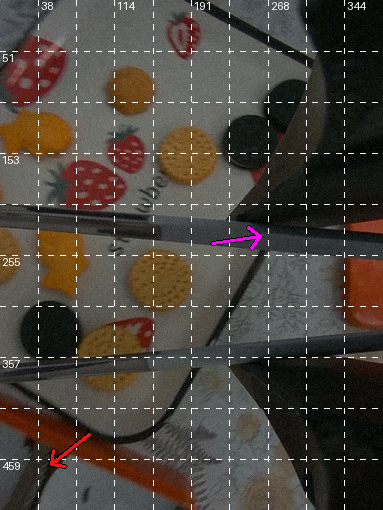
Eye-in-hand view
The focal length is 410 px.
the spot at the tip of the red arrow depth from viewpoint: 26.5 cm
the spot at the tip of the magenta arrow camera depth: 11.9 cm
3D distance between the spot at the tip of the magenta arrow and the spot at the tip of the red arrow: 24.0 cm
